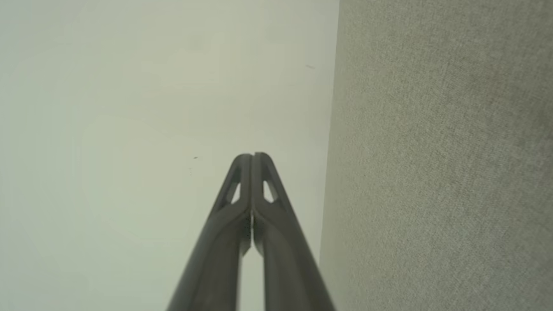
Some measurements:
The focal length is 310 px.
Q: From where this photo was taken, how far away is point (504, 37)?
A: It's roughly 0.150 m from the lens.
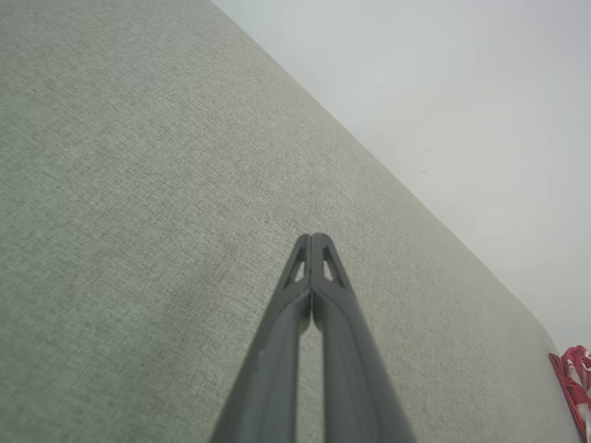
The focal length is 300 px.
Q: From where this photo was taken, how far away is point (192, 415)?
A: It's roughly 0.131 m from the lens.
